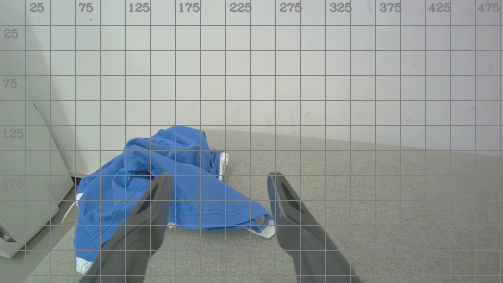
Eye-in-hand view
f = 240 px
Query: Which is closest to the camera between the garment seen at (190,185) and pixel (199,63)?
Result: The garment seen at (190,185)
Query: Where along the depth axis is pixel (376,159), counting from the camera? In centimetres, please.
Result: 41.7 cm
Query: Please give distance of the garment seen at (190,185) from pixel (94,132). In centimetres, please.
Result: 69.0 cm
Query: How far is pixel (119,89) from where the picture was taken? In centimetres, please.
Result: 67.3 cm
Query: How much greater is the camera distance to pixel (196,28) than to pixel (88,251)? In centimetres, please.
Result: 31.7 cm
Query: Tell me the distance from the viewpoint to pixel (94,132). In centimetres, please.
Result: 76.9 cm
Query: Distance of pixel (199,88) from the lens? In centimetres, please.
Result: 63.5 cm
